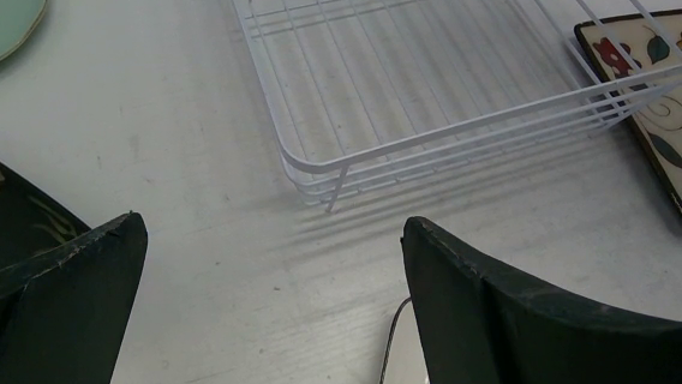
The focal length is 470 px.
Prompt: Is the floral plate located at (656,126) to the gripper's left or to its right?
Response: It's right for the floral plate located at (656,126).

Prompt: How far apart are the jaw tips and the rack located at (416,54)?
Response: About 336 millimeters from the rack.

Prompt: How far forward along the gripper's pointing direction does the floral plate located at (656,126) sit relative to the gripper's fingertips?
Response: 193 millimeters from the fingertips.

